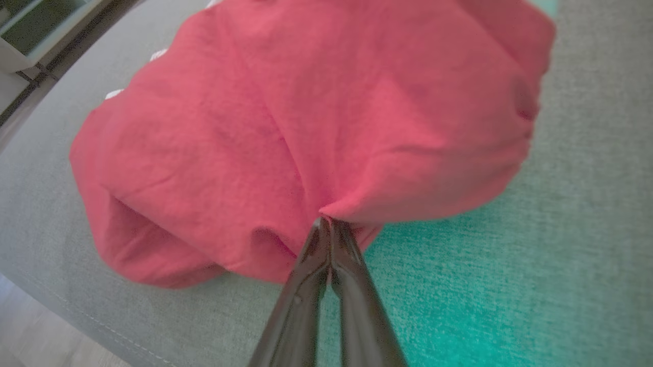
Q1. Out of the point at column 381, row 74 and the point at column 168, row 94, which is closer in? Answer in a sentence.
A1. It looks like the point at column 381, row 74 is nearer.

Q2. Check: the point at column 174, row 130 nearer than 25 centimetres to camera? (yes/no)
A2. yes

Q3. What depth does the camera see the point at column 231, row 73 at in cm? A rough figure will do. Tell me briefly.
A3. Around 11 centimetres.

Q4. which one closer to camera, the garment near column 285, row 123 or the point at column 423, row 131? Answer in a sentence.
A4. It's the point at column 423, row 131.

